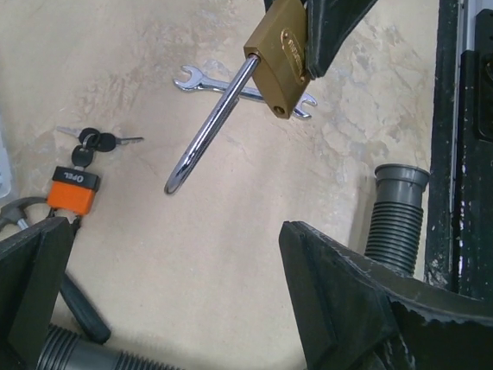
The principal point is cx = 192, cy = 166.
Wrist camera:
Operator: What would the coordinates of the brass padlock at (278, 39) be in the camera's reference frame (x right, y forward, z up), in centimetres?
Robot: (4.5, 19.8, 6.8)
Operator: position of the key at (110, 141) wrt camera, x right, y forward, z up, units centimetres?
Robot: (-9.2, 41.7, 2.8)
